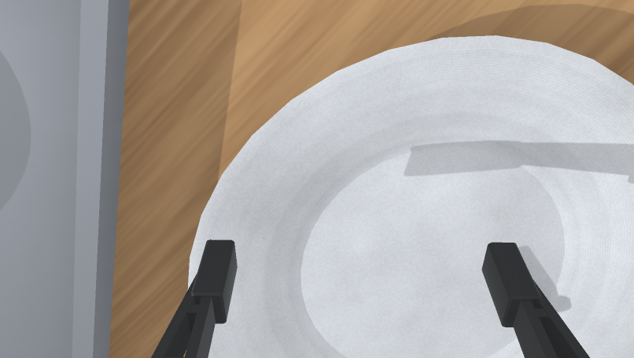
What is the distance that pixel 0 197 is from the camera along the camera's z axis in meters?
0.165

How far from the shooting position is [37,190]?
16.5 cm

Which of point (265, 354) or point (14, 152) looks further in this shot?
point (265, 354)

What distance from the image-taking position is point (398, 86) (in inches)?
5.85

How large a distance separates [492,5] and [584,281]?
0.353 feet

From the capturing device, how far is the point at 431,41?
5.54 inches

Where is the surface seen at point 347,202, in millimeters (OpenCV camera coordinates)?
(10, 8, 175)

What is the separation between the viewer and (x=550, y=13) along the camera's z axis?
15.9 centimetres

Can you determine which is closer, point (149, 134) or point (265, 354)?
point (149, 134)

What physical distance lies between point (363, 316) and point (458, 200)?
0.186 feet

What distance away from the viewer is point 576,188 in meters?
0.176

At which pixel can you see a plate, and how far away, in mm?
(422, 203), 177 mm

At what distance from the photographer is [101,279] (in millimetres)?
165

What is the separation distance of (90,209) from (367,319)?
0.106 metres

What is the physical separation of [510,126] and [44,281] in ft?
0.540

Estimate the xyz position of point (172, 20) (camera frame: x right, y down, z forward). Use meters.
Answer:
(-0.042, -0.047, 0.151)

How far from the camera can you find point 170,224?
0.177 metres
